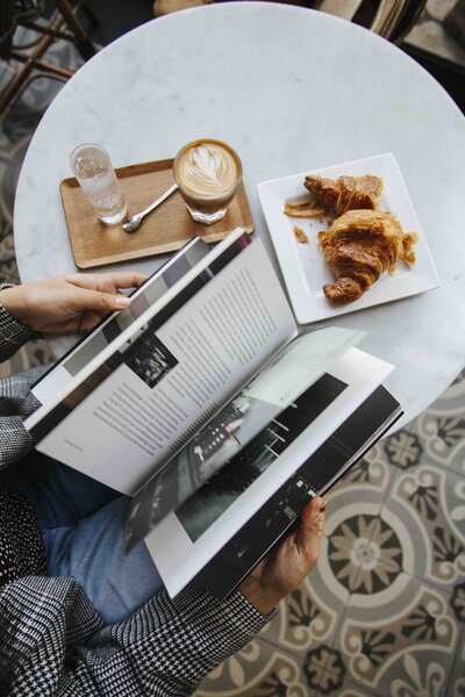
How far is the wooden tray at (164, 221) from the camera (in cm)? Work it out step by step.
Opposite edges: (66, 228), (247, 193)
True size ≈ 35.0 cm
Size in pixels = sqrt((247 - 66)^2 + (228 - 193)^2) = 184 px
Focal length ≈ 520 px
Distance from the camera = focal length * true size / size in pixels = 520 * 35.0 / 184 = 98.9 cm
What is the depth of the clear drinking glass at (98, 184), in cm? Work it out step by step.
Opposite edges: (83, 144), (114, 225)
True size ≈ 15.6 cm
Size in pixels = sqrt((114 - 83)^2 + (225 - 144)^2) = 87 px
Distance from the camera = focal length * true size / size in pixels = 520 * 15.6 / 87 = 93.2 cm
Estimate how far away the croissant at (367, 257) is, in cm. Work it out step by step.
Opposite edges: (319, 240), (416, 240)
True size ≈ 16.8 cm
Size in pixels = 416 - 319 = 97 px
Distance from the camera = focal length * true size / size in pixels = 520 * 16.8 / 97 = 90.1 cm
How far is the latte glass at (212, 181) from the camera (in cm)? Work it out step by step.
Opposite edges: (207, 139), (207, 225)
True size ≈ 15.2 cm
Size in pixels = 225 - 139 = 86 px
Distance from the camera = focal length * true size / size in pixels = 520 * 15.2 / 86 = 91.9 cm
